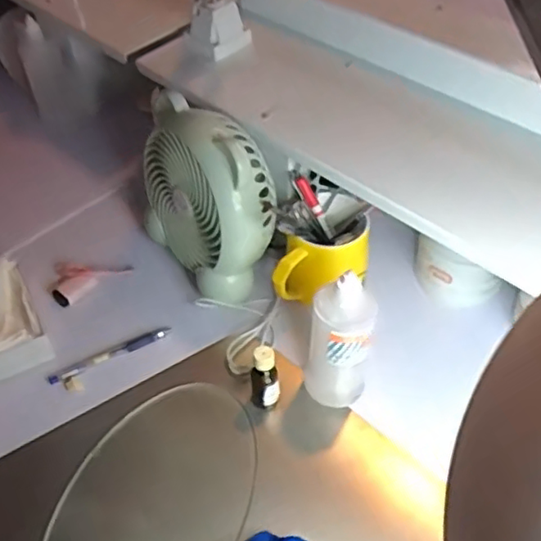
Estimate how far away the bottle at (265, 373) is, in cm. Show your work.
Opposite edges: (264, 344), (266, 409)
Physical span: about 6.1 cm
Apparent span = sqrt((266 - 264)^2 + (409 - 344)^2) = 65 px
Focal length: about 650 px
Depth = focal length * physical span / apparent span = 650 * 6.1 / 65 = 61.0 cm
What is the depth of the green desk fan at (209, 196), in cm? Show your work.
Opposite edges: (209, 110), (209, 299)
Physical span: about 20.4 cm
Apparent span = 299 - 110 = 189 px
Depth = focal length * physical span / apparent span = 650 * 20.4 / 189 = 70.2 cm
